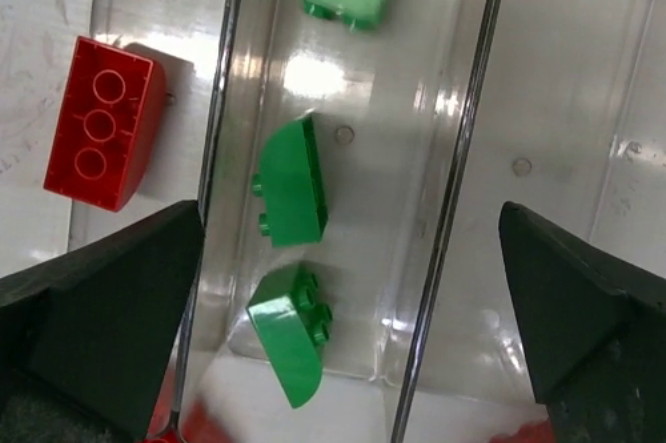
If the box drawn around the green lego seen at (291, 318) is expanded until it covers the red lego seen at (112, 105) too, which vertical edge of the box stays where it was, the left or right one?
right
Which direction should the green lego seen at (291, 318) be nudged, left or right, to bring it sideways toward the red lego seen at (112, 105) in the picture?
left
